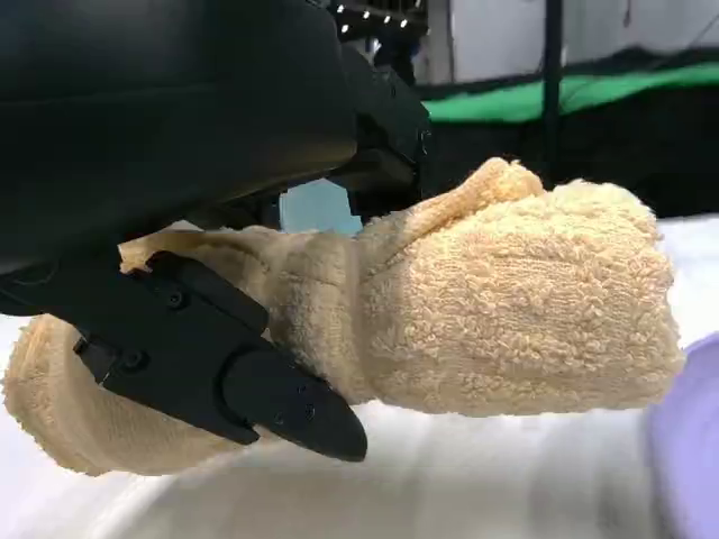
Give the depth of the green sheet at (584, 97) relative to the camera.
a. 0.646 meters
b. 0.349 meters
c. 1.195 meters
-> a. 0.646 meters
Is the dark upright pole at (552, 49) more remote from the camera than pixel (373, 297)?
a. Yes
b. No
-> a. Yes
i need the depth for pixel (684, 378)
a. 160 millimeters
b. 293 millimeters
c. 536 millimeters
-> a. 160 millimeters
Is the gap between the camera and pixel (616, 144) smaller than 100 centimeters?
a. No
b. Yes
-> b. Yes
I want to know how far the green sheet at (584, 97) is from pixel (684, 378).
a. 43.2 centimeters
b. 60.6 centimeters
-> b. 60.6 centimeters
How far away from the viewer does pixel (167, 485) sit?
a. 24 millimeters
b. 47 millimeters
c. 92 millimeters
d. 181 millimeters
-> d. 181 millimeters
